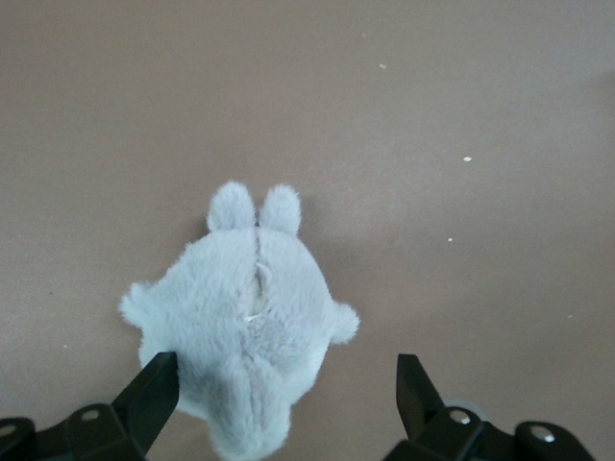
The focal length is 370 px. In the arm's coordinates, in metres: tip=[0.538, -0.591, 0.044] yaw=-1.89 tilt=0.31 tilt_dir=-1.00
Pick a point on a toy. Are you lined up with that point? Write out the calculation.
Toy: at (245, 318)
Spot straight below the gripper: (287, 375)
Error right in the picture: about -0.019 m
Error up in the picture: about 0.026 m
Picture right, in the arm's axes = (cos(yaw), sin(yaw)) = (cos(-1.89), sin(-1.89)) = (-0.314, -0.949)
Picture up, in the arm's axes = (-sin(yaw), cos(yaw)) = (0.949, -0.314)
Move = error right * picture right + error up * picture up = -0.019 * (-0.314, -0.949) + 0.026 * (0.949, -0.314) = (0.031, 0.010) m
Target = tip + move = (0.538, -0.591) + (0.031, 0.010) = (0.569, -0.581) m
Length of the move = sqrt(0.031^2 + 0.010^2) = 0.033 m
Lined up (within 0.02 m)? 0.033 >= 0.02, so no
